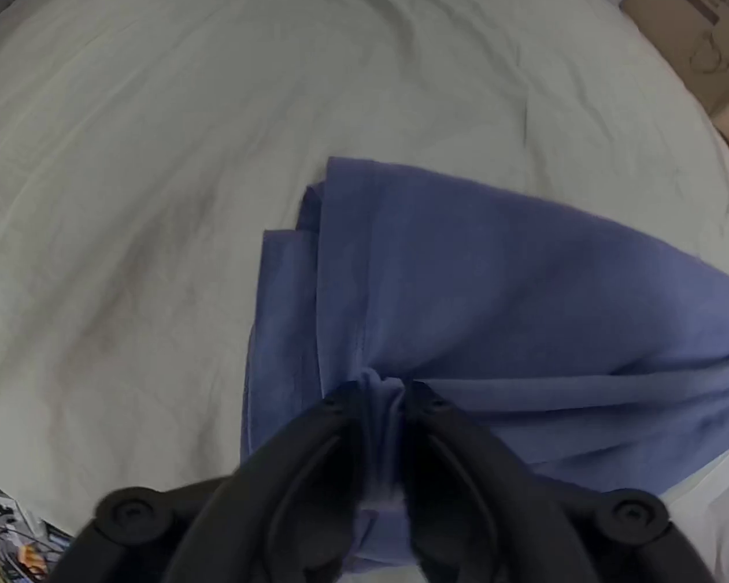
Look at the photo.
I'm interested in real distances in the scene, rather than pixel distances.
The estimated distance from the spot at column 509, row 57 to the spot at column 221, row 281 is 29 cm.
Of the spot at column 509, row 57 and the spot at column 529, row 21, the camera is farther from the spot at column 529, row 21.
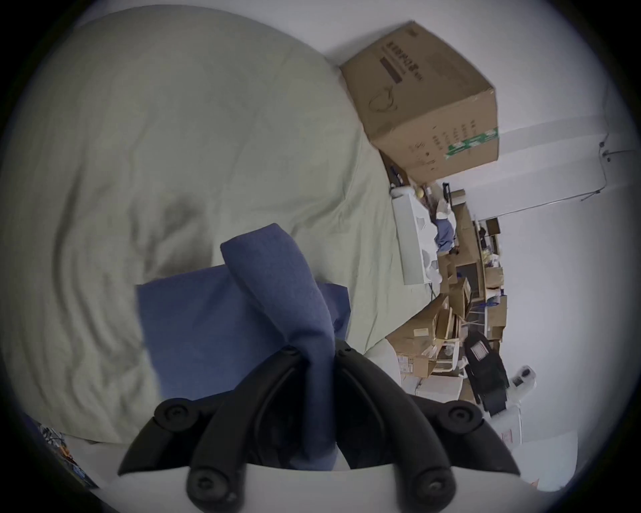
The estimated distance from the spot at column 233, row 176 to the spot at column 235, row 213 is 6 cm.
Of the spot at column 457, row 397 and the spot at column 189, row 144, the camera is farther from the spot at column 457, row 397.
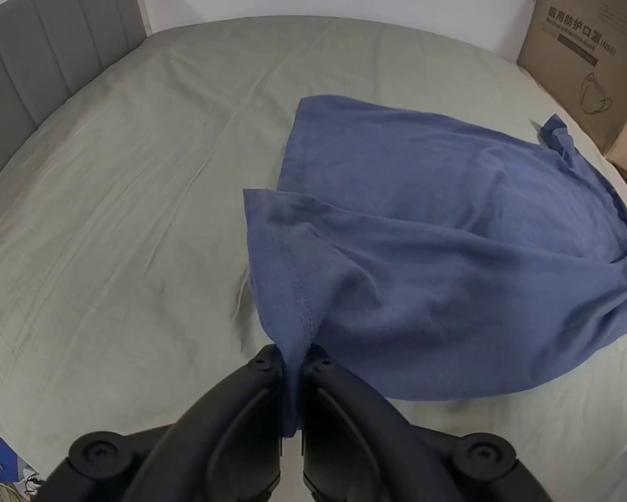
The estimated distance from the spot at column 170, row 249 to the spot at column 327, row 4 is 98 cm.
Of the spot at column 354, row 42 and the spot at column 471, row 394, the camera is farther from the spot at column 354, row 42.
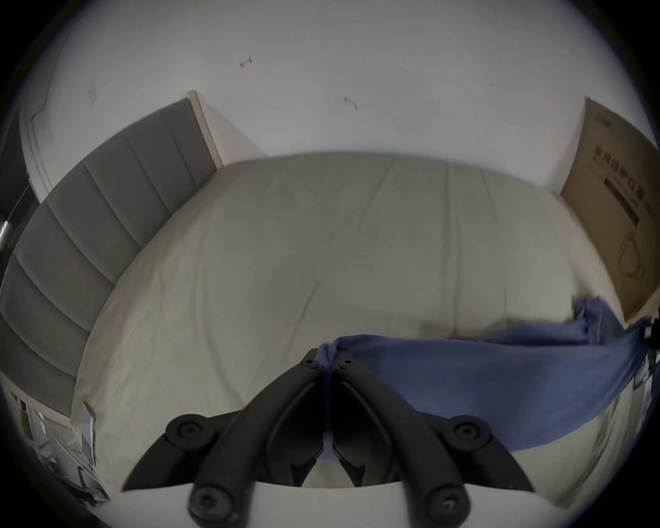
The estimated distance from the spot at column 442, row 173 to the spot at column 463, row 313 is 43 cm.
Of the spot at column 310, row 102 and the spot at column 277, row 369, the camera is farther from the spot at column 310, row 102.
